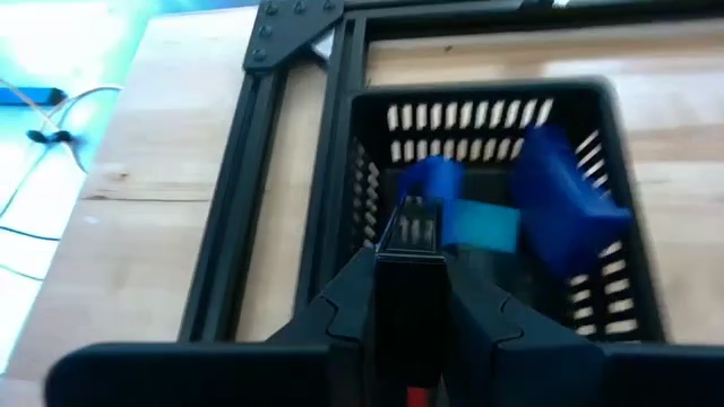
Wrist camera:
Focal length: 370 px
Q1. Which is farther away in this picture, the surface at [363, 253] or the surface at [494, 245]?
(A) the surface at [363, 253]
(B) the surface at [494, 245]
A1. B

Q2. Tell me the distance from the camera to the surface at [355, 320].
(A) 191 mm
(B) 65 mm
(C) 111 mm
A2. B

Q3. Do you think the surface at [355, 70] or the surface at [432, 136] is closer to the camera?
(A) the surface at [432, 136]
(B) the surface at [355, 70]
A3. A

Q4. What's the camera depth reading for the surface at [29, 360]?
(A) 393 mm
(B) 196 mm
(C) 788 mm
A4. B

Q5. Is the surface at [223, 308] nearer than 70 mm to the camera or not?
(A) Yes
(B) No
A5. B

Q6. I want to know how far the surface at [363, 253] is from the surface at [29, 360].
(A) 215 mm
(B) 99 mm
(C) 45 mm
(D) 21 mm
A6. A

